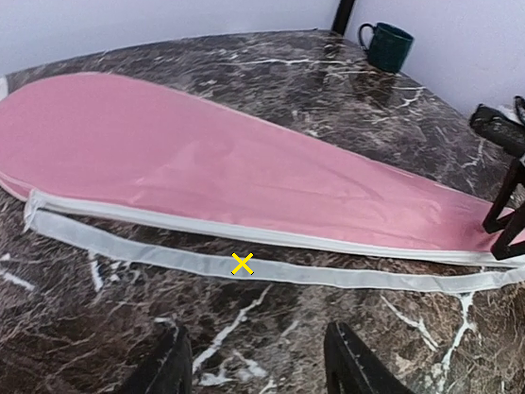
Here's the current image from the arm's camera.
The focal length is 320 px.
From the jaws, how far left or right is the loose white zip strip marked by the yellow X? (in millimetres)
Left: 11 mm.
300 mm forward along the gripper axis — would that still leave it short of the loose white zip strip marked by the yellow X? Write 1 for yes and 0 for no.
0
